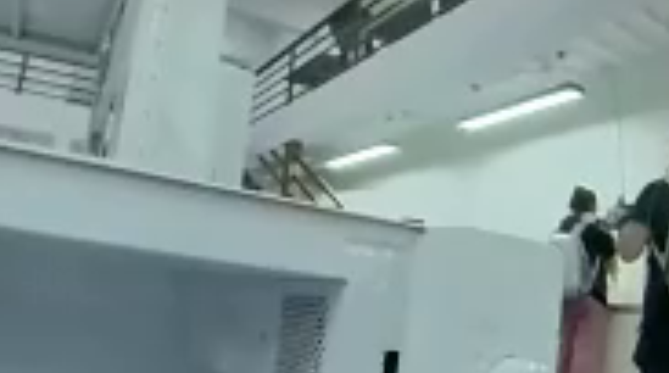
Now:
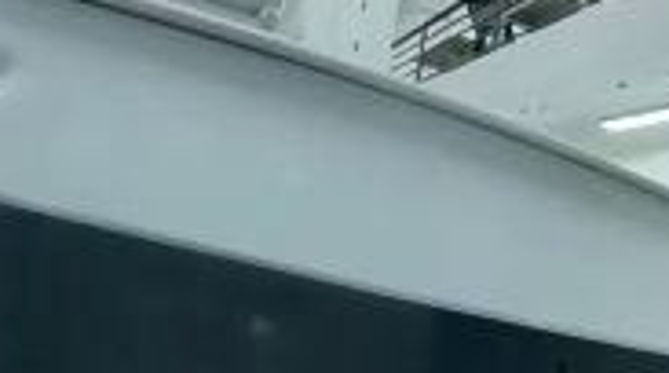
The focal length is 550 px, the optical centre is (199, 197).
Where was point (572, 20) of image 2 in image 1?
[424, 30]
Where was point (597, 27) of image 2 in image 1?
[447, 35]
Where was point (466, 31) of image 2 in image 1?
[330, 48]
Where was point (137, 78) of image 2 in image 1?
out of view
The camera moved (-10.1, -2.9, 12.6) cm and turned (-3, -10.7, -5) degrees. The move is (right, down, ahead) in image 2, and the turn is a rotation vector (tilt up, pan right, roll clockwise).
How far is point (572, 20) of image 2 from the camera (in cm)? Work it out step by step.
Match in image 1: (424, 30)
Lens distortion: too large to triangulate
Depth ≈ 329.9 cm
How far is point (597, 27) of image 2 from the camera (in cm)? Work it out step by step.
Match in image 1: (447, 35)
Lens distortion: too large to triangulate
Depth ≈ 320.3 cm
